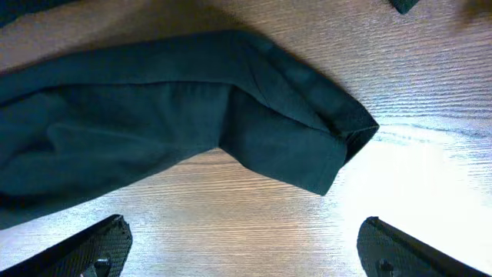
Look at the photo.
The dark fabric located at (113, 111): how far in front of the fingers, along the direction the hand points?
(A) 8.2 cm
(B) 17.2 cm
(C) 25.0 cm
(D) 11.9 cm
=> (D)
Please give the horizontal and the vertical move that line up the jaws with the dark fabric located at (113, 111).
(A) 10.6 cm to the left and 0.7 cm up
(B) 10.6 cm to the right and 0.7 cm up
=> (A)
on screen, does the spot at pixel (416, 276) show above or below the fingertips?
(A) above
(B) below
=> (B)
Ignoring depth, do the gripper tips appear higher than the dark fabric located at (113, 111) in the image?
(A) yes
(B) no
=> (B)
